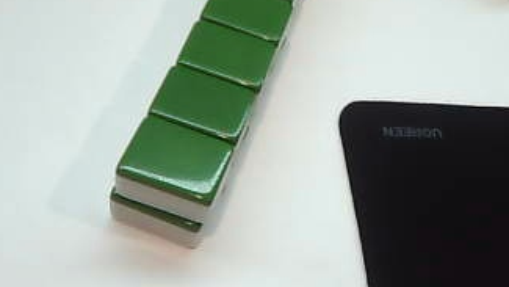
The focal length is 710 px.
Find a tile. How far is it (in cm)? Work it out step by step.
Position in the image: (213, 105)
Endpoints: (160, 87), (247, 117)
Apparent size = √((247 − 160)² + (117 − 87)²) = 92 px
Physical size ≈ 4.3 cm
Distance = focal length × physical size ÷ apparent size = 710 × 4.3 ÷ 92 = 33.2 cm
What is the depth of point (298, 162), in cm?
37.9
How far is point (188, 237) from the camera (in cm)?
32.9
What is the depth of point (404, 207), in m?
0.373
